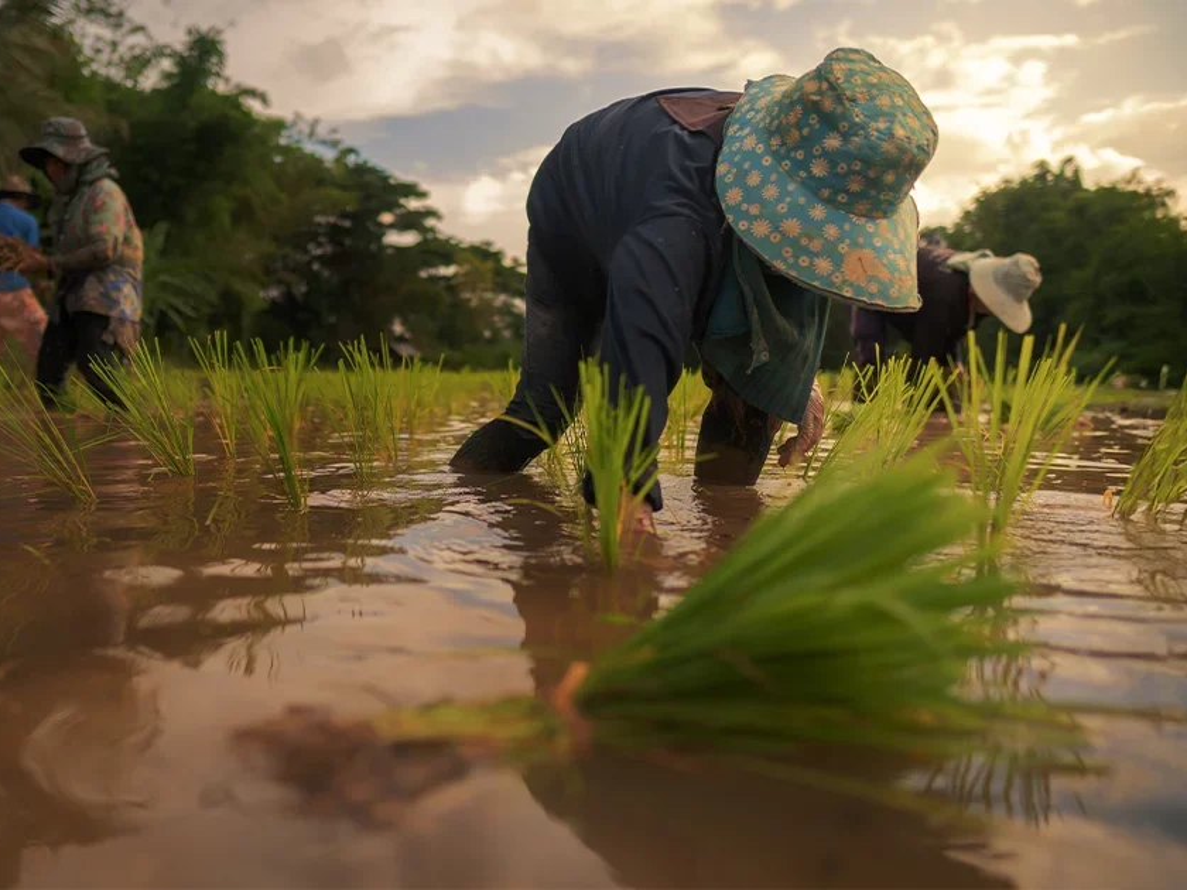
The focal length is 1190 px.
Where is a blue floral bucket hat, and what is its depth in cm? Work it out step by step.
Position in the image: (830, 178)
Edges: (807, 74), (861, 304)
Size in pixels = sqrt((861 - 807)**2 + (304 - 74)**2) = 236 px
Real size ~ 30.9 cm
Distance from the camera = focal length * real size / size in pixels = 1190 * 30.9 / 236 = 155.8 cm
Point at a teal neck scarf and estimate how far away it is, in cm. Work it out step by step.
Position in the image: (766, 336)
Edges: (739, 238), (792, 423)
Size in pixels = sqrt((792 - 739)**2 + (423 - 238)**2) = 192 px
Real size ~ 29.8 cm
Distance from the camera = focal length * real size / size in pixels = 1190 * 29.8 / 192 = 184.7 cm
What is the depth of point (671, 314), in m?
1.547
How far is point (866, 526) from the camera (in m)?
0.890
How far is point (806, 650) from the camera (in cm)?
84.8
